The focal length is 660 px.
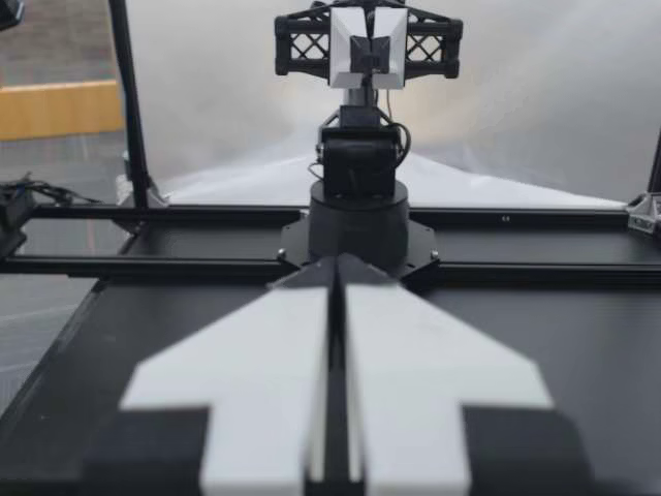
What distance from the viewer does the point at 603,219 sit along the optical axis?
80.2 cm
